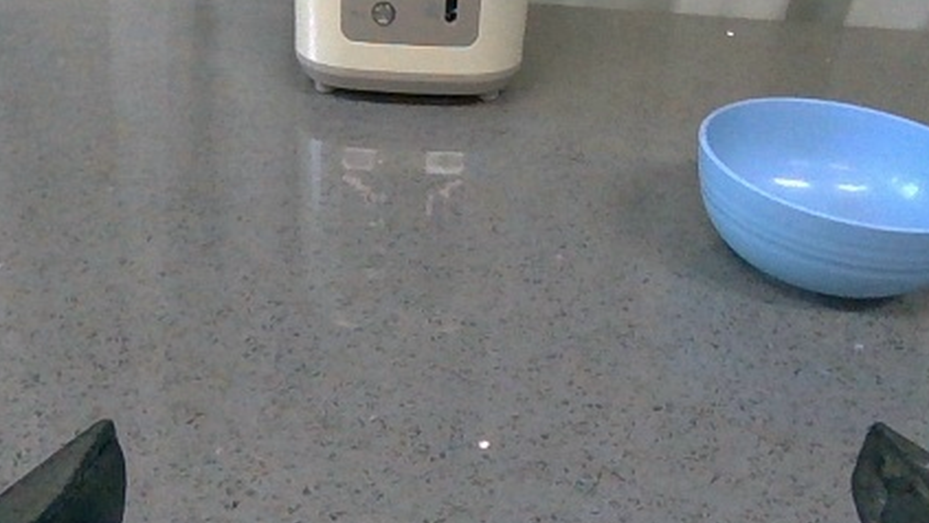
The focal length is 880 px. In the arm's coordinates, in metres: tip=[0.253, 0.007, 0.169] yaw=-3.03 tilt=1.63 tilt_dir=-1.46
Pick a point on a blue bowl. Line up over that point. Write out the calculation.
Blue bowl: pixel (899, 203)
Spot straight below the gripper: below the image
Error right in the image: about 0.249 m
Error up in the image: about 0.325 m
Image right, in the arm's axes = (cos(yaw), sin(yaw)) = (cos(-3.03), sin(-3.03)) = (-0.994, -0.111)
Image up, in the arm's axes = (-sin(yaw), cos(yaw)) = (0.111, -0.994)
Move = error right * image right + error up * image up = 0.249 * (-0.994, -0.111) + 0.325 * (0.111, -0.994) = (-0.211, -0.351) m
Goal = tip + move = (0.253, 0.007) + (-0.211, -0.351) = (0.042, -0.344) m
Length of the move = sqrt((-0.211)^2 + (-0.351)^2) = 0.410 m
Lined up before the move (within 0.02 m)? 0.410 >= 0.02, so no
